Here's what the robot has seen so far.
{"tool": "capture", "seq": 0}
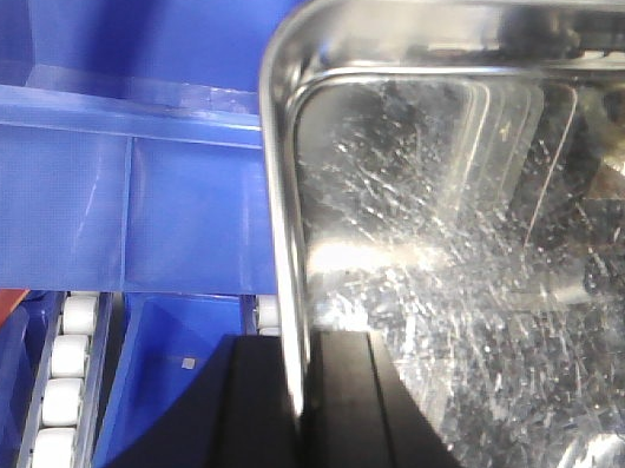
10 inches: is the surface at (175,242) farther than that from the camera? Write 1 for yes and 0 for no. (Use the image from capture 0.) 1
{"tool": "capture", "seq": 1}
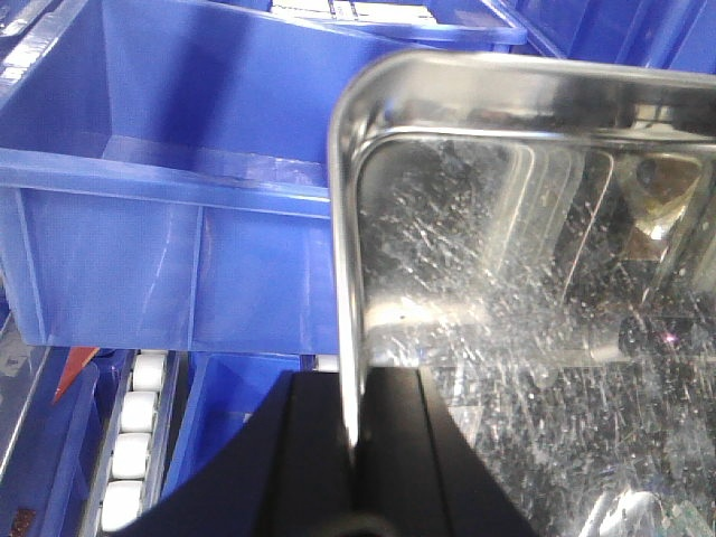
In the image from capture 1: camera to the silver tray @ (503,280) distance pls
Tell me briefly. About 7.6 inches from the camera.
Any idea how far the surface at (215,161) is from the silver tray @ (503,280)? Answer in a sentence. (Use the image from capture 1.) That's roughly 20.8 inches.
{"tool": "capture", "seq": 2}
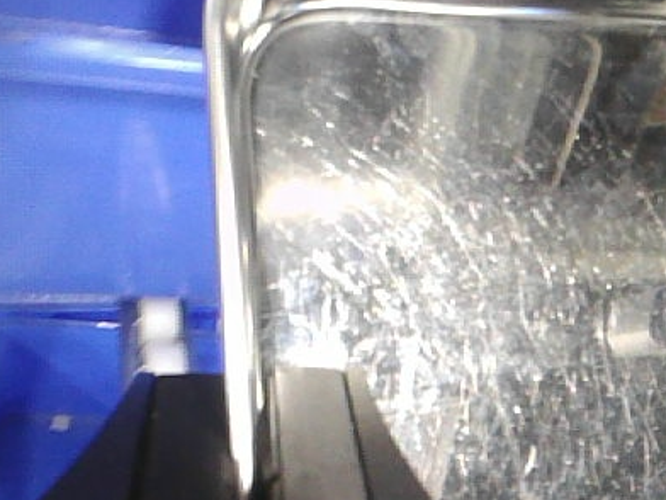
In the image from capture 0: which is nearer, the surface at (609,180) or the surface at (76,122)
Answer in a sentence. The surface at (609,180) is closest.
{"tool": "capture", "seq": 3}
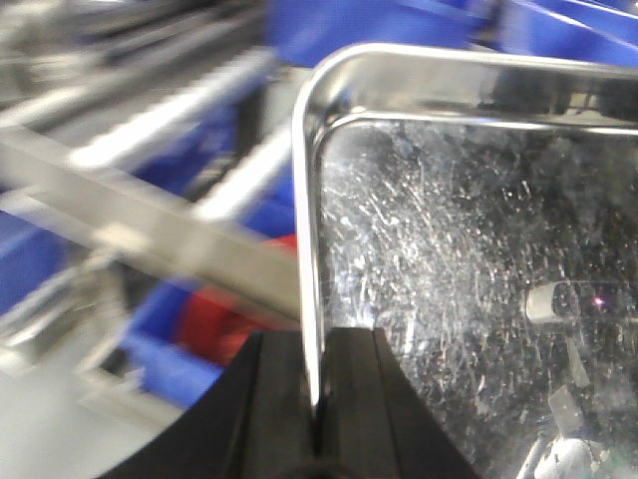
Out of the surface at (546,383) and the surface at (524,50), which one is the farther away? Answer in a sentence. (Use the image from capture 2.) I think the surface at (524,50).
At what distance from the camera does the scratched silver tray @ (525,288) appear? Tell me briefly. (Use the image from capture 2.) Roughly 7.6 inches from the viewpoint.
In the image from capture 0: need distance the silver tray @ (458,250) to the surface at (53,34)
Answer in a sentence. That's roughly 22.8 inches.
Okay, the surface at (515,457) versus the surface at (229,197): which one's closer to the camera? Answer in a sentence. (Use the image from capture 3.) The surface at (515,457) is nearer the lens.
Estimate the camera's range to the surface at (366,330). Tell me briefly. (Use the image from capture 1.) Somewhere near 6.8 inches.
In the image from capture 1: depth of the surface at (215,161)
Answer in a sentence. It's roughly 26.1 inches from the lens.
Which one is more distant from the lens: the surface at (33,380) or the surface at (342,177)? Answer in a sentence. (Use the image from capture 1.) It's the surface at (33,380).
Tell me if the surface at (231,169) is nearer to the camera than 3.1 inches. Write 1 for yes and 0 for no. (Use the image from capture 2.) 0
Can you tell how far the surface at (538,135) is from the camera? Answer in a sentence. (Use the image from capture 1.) It's roughly 8.0 inches from the lens.
